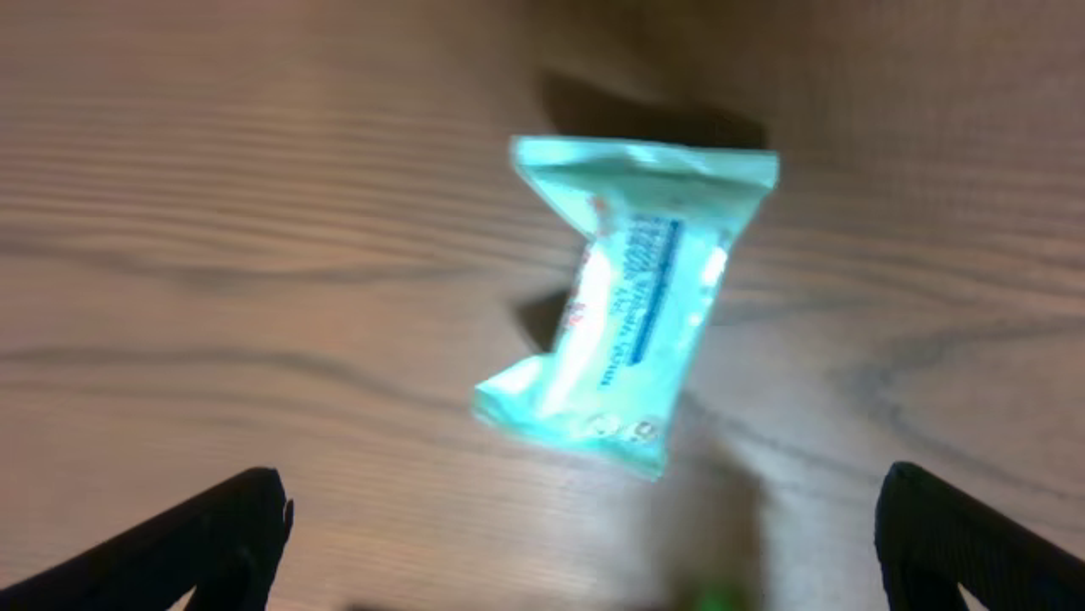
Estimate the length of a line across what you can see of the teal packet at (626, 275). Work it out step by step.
Physical size ≈ 10.6 cm
Edge pixels: (600, 453), (647, 143)
Apparent size = √((647 - 600)² + (453 - 143)²) = 314 px
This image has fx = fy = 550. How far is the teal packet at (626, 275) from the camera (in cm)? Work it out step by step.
Distance from the camera = focal length × physical size / apparent size = 550 × 10.6 / 314 = 18.6 cm
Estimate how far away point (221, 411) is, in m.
0.279
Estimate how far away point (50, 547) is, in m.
0.335
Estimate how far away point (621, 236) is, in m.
0.168
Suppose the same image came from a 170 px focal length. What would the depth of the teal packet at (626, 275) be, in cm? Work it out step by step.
Distance from the camera = focal length × physical size / apparent size = 170 × 10.6 / 314 = 5.7 cm
